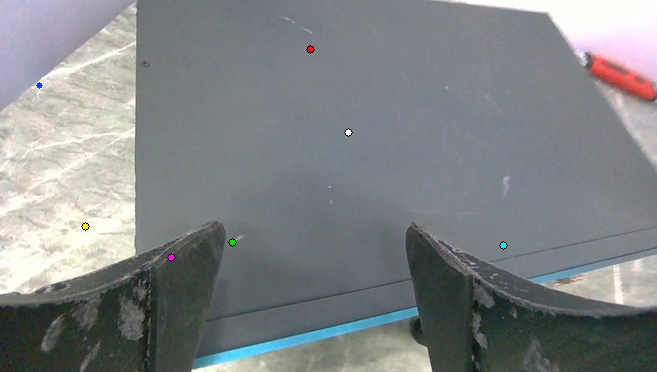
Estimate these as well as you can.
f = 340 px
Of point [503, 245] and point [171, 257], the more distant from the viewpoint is point [503, 245].
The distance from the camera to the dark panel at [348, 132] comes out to 241 mm.
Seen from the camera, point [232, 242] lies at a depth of 185 mm.
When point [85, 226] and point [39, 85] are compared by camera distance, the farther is point [39, 85].
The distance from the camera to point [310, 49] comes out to 269 mm.
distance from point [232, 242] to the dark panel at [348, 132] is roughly 113 mm
